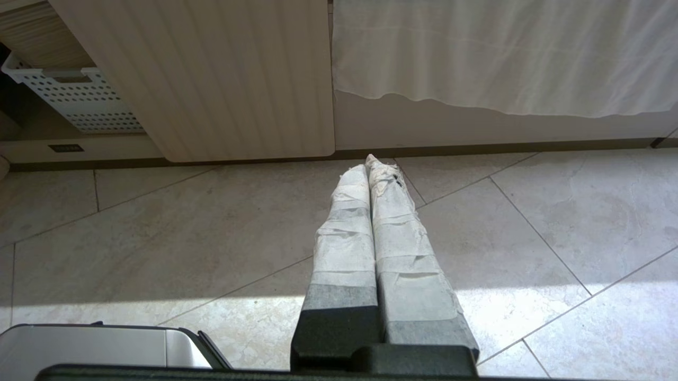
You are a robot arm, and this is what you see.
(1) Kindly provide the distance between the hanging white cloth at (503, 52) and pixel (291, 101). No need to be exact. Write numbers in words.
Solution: Four hundred six millimetres
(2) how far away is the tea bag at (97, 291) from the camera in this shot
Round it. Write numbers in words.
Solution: Can't see any tea bag
